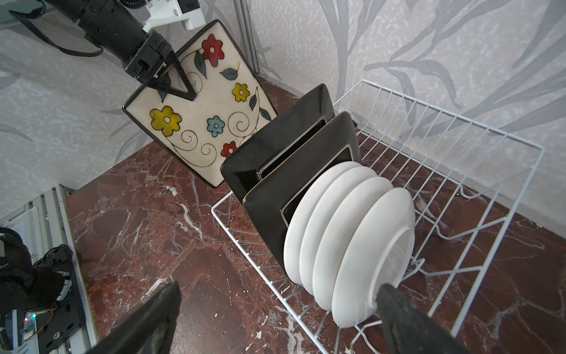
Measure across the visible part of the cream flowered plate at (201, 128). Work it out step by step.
True size ≈ 21.2 cm
Edges: (167, 148), (246, 62)
Size in the image = √((246 - 167)² + (148 - 62)²) = 117 px
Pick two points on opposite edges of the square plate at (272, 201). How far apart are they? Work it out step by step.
True size ≈ 20.1 cm
Edges: (261, 237), (349, 114)
Size in the image = √((349 - 261)² + (237 - 114)²) = 151 px
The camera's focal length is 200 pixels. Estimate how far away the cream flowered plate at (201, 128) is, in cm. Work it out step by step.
Depth = focal length · true size / size in the image = 200 · 21.2 / 117 = 36.2 cm
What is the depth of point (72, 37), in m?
0.457
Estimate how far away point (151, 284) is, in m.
0.398
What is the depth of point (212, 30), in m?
0.333
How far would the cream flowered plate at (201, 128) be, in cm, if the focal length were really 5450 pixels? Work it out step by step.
Depth = focal length · true size / size in the image = 5450 · 21.2 / 117 = 987.5 cm
